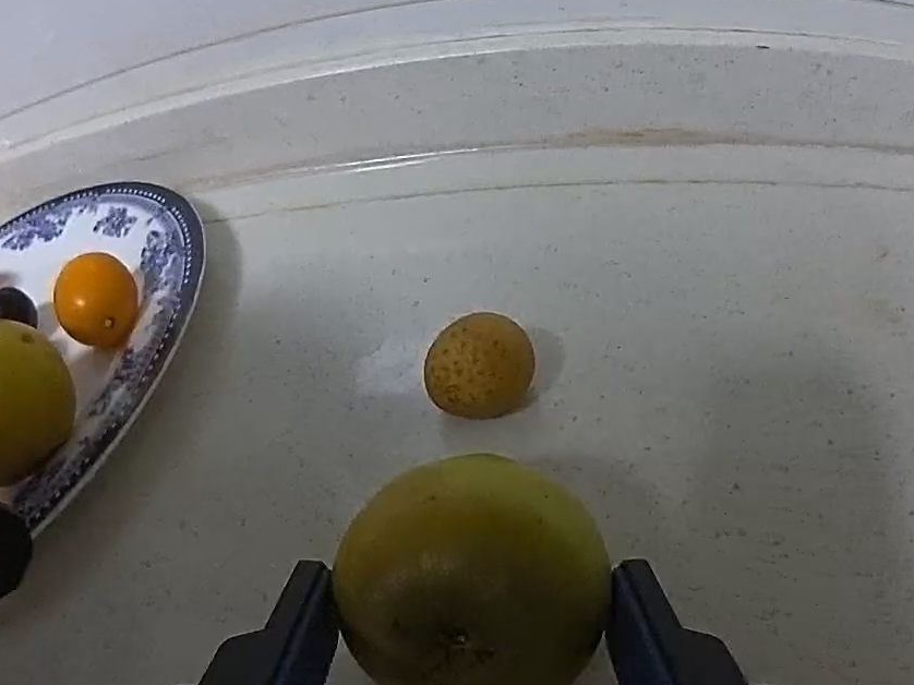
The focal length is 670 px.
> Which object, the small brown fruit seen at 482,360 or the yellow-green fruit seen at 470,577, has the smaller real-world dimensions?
small brown fruit
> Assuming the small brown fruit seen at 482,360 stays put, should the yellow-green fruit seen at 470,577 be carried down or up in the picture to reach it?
up
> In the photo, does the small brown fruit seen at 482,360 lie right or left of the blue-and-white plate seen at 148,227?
right
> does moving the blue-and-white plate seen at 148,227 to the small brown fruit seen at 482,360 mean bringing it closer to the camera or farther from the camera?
closer
